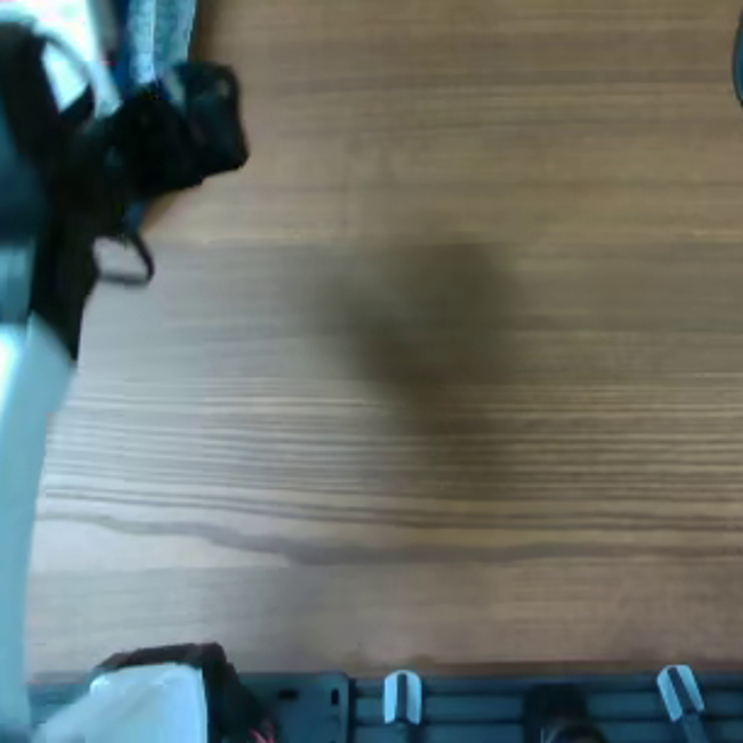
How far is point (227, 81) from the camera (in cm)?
69.5
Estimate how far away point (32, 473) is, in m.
0.481
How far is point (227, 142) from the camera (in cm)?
65.8
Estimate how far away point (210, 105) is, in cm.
64.7
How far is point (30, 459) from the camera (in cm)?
47.8
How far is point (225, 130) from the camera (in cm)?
65.4
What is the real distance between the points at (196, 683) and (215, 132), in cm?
33.0
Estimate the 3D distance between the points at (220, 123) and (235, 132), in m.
0.011
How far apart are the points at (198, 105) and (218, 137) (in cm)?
2.1
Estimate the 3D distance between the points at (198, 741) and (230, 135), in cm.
36.1
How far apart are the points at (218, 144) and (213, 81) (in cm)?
3.7
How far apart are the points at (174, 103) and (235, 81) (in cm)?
8.3
